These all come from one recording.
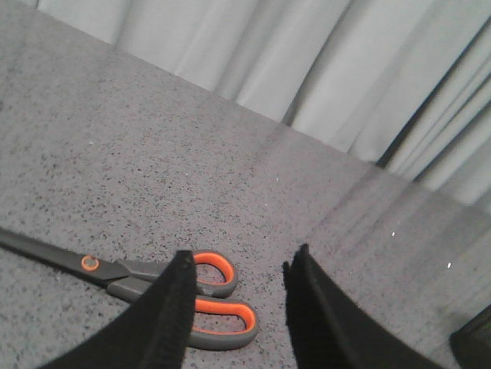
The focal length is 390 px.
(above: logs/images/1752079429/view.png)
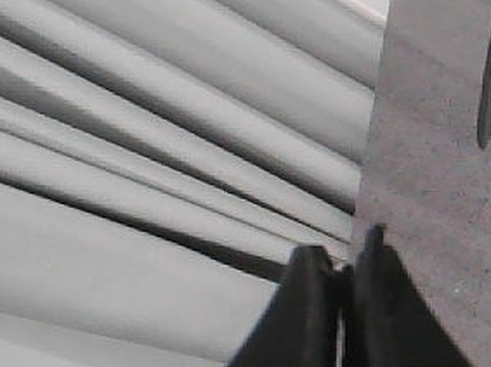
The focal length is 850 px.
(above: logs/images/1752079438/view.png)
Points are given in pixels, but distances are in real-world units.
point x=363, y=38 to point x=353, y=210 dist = 24.4 cm.
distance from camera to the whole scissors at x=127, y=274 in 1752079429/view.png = 25.3 cm.
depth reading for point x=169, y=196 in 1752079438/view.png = 83.2 cm.
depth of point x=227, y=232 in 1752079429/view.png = 35.3 cm.
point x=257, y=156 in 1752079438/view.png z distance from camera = 92.4 cm.
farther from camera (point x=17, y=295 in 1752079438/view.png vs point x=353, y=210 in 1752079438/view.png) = Point x=353, y=210 in 1752079438/view.png.
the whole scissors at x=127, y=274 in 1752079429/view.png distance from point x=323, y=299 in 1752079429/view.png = 18.6 cm.
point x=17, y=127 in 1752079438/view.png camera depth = 77.7 cm.
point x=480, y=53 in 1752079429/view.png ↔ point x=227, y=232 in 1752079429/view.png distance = 58.4 cm.
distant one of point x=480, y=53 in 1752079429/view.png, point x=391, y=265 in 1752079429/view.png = Point x=480, y=53 in 1752079429/view.png.
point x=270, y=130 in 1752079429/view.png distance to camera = 61.1 cm.
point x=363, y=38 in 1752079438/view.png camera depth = 106.5 cm.
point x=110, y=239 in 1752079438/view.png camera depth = 78.9 cm.
